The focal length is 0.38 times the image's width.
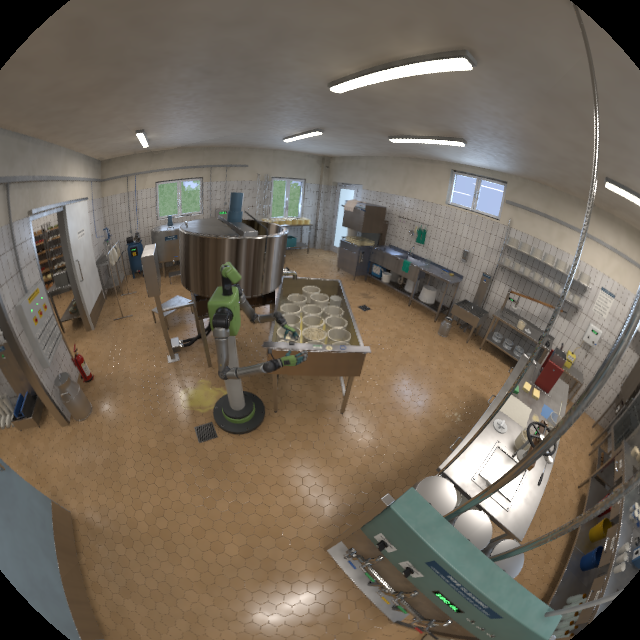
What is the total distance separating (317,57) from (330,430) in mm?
3158

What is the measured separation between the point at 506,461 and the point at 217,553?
82.10 inches

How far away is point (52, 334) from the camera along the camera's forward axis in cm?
152.2

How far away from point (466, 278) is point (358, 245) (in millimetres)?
2499

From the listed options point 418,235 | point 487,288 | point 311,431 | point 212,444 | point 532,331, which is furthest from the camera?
point 418,235

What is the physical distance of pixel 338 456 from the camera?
1991 millimetres

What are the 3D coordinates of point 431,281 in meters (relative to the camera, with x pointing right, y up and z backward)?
(2.395, 0.827, -4.845)

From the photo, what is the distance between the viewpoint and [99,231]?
12.072 feet

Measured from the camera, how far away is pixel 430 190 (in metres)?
4.237

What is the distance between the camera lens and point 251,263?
86.70 inches

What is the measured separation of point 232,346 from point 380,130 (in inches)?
137.52

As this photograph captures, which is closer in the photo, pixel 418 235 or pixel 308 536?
pixel 308 536

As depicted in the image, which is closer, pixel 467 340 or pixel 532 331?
pixel 532 331

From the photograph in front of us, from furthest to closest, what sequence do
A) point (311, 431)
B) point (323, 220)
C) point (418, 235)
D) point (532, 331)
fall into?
point (323, 220) > point (418, 235) > point (532, 331) > point (311, 431)

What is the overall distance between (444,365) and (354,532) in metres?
3.040

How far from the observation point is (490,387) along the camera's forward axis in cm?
287.3

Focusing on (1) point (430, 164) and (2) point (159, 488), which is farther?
(1) point (430, 164)

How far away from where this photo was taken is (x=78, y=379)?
2.068 meters

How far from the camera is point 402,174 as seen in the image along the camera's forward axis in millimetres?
4661

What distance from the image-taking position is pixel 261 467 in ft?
5.939

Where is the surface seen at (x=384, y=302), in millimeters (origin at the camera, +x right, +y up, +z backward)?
(1315, 357, -4867)

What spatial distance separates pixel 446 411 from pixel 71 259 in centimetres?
567.9

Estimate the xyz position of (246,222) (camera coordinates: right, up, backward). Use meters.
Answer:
(-0.979, 1.299, -2.986)
